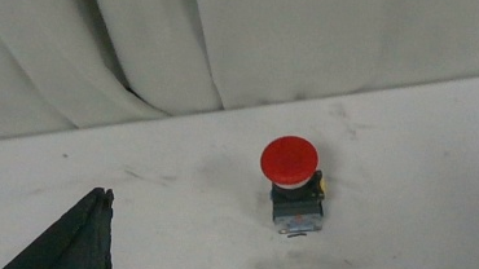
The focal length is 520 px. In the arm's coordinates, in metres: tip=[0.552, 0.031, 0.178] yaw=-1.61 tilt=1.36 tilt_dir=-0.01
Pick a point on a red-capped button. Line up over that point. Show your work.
Red-capped button: at (291, 179)
Going straight down, the gripper lands: below the image
Gap right in the image ≈ -0.015 m
Gap up in the image ≈ 0.141 m
Image right, in the arm's axes = (cos(yaw), sin(yaw)) = (cos(-1.61), sin(-1.61)) = (-0.039, -0.999)
Image up, in the arm's axes = (-sin(yaw), cos(yaw)) = (0.999, -0.039)
Move = gap right · image right + gap up · image up = -0.015 · (-0.039, -0.999) + 0.141 · (0.999, -0.039) = (0.141, 0.009) m
Target = tip + move = (0.552, 0.031) + (0.141, 0.009) = (0.693, 0.040) m
Distance to move = √(0.141² + 0.009²) = 0.141 m
Lined up before moving (within 0.02 m)? 0.141 ≥ 0.02, so no
